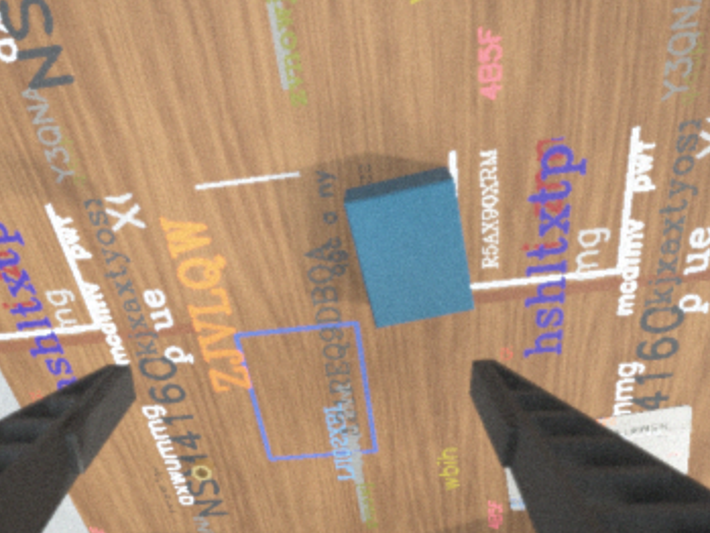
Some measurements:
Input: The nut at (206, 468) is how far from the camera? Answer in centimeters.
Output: 23.9 centimeters
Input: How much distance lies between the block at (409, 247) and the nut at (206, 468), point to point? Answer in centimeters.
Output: 15.8 centimeters
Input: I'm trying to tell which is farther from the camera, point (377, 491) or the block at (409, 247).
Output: Point (377, 491)
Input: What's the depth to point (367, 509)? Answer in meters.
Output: 0.256 meters
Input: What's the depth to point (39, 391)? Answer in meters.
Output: 0.227 meters
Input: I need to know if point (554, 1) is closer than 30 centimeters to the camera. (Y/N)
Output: Y
